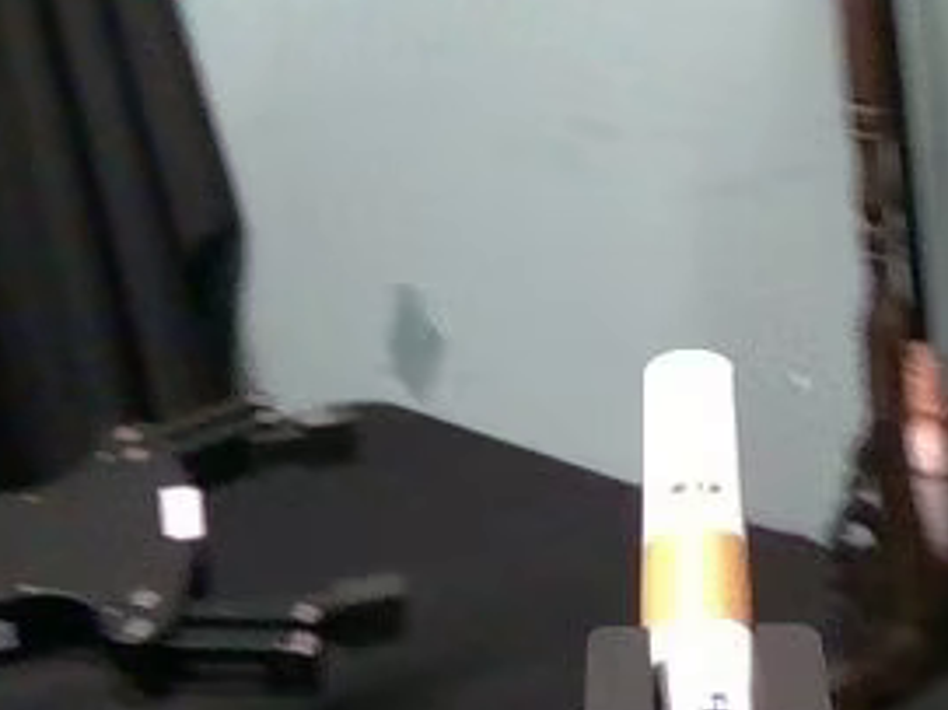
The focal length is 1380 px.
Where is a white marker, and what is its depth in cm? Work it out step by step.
Pixel: (697, 613)
Endpoints: (654, 650), (751, 645)
Size in pixels = sqrt((751 - 654)^2 + (650 - 645)^2) = 97 px
True size ≈ 1.1 cm
Distance from the camera = focal length * true size / size in pixels = 1380 * 1.1 / 97 = 15.6 cm
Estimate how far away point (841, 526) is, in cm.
45.7
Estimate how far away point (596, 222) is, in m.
0.689
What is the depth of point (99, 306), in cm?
99.1
